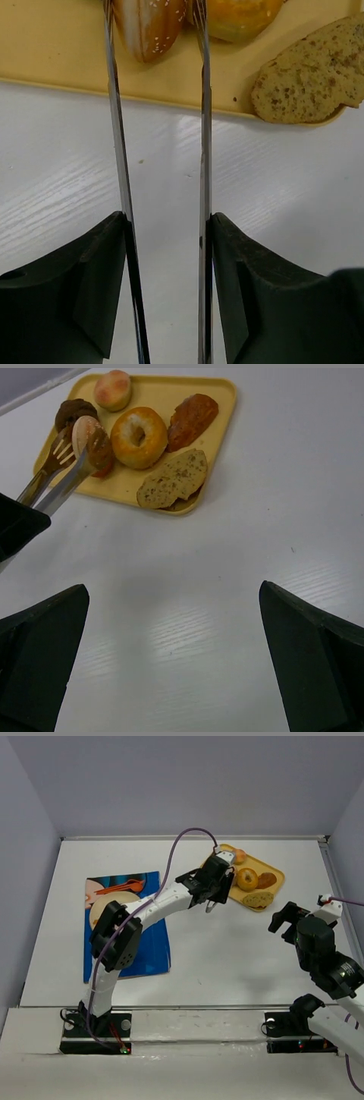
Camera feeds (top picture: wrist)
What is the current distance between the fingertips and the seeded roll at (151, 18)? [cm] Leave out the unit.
12.7

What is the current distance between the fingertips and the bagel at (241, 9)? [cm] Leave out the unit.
15.4

